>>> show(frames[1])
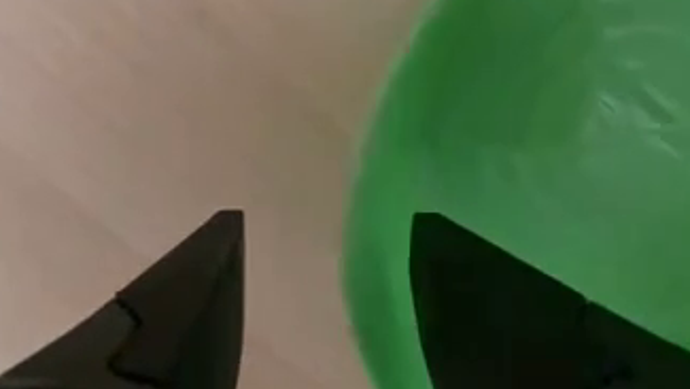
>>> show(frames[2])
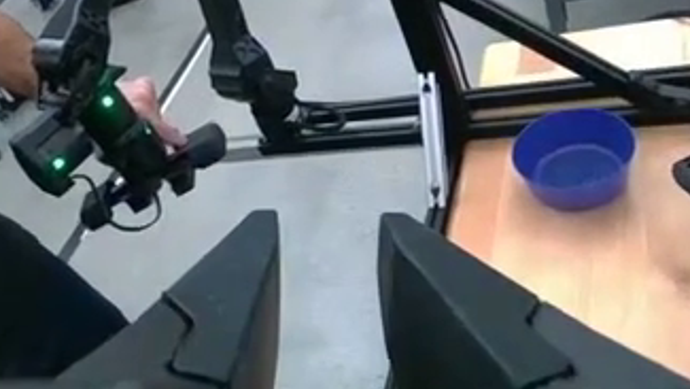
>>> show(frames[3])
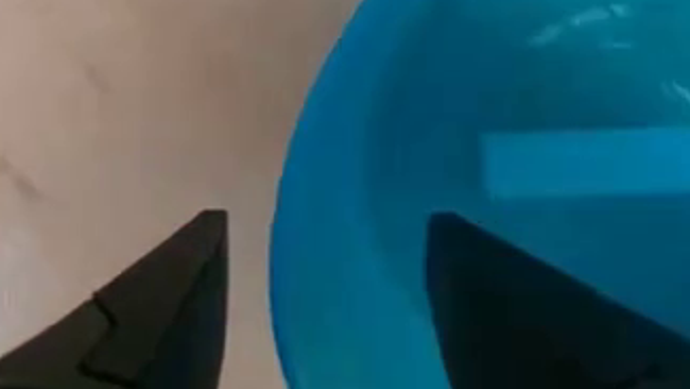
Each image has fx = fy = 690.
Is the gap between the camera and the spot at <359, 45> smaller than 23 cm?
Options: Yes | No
Yes
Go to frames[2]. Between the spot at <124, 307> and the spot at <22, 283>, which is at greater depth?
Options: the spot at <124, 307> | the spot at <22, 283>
the spot at <124, 307>
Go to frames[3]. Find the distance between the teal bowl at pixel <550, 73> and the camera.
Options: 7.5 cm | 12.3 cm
12.3 cm
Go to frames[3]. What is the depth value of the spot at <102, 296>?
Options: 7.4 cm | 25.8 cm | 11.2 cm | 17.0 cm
7.4 cm
